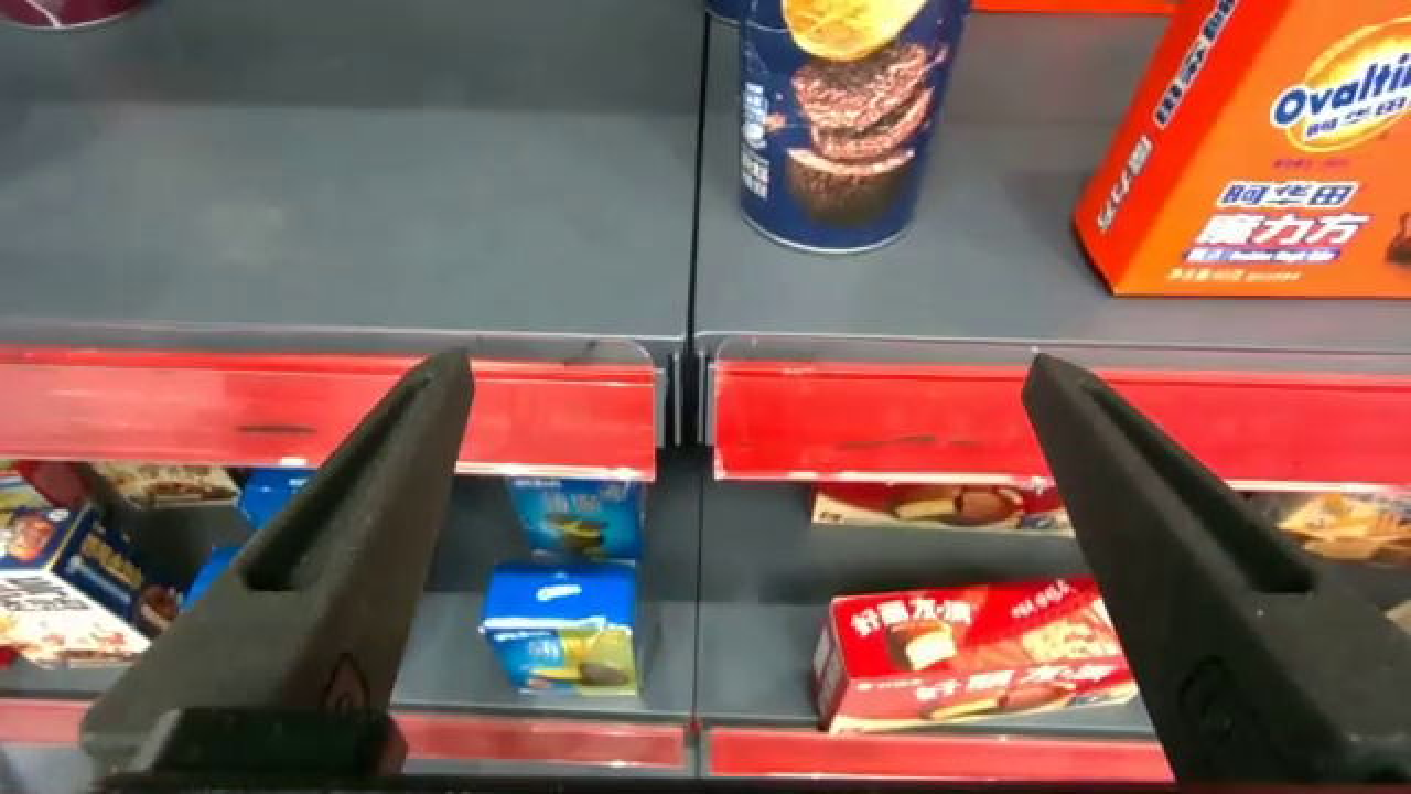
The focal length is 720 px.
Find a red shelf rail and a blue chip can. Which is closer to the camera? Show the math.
Red shelf rail: pixel (252, 409), depth ~ 23.6 cm
Blue chip can: pixel (845, 58), depth ~ 20.1 cm
Compare the depths: 20.1 < 23.6
Answer: blue chip can
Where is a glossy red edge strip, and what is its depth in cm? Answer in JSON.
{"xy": [752, 750], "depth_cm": 51.4}
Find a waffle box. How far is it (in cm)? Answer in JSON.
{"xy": [933, 658], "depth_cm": 44.3}
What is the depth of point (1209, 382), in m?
0.214
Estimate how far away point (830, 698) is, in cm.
48.2
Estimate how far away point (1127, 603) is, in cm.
9.3
